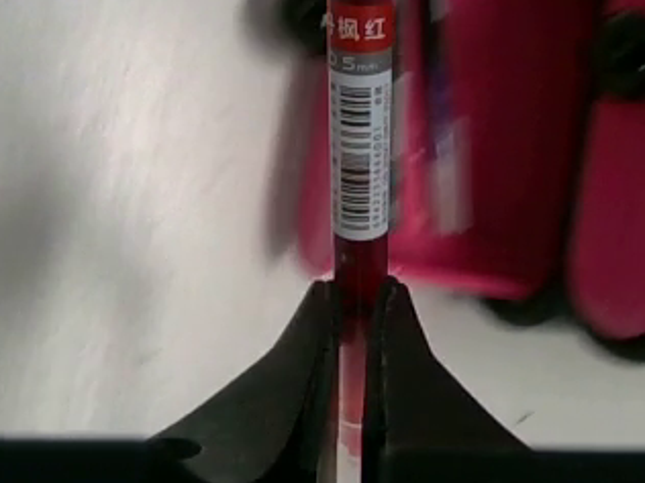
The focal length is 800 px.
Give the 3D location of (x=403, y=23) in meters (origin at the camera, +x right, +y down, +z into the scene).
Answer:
(0.031, -0.085, 0.305)

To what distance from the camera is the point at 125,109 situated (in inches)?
10.72

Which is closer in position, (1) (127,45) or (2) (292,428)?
(2) (292,428)

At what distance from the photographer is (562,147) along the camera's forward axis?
33.3 centimetres

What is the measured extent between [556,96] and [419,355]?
26.0 centimetres

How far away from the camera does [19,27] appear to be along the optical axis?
0.839 feet

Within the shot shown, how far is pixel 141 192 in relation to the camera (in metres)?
0.28

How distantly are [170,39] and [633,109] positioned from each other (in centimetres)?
15.7

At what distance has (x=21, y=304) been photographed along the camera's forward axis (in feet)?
0.87

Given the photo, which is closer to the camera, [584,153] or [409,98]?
[584,153]

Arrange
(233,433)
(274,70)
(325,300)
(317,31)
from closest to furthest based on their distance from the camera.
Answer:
1. (233,433)
2. (325,300)
3. (317,31)
4. (274,70)

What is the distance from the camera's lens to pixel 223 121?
0.943ft

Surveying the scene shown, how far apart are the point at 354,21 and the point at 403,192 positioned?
199 mm

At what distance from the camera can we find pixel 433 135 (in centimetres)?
31.3

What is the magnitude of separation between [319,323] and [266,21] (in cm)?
19.3

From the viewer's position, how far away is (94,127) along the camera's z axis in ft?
0.88

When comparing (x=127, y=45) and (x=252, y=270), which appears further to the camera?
(x=252, y=270)

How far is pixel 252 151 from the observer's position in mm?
293

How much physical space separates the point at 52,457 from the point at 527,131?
320 mm

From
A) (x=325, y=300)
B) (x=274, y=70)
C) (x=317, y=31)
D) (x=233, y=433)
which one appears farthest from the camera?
(x=274, y=70)

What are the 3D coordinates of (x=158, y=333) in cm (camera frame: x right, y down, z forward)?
(-5.6, 3.2, 28.5)

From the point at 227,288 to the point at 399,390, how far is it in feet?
0.67

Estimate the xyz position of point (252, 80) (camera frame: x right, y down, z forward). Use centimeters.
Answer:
(-2.5, -5.8, 29.0)
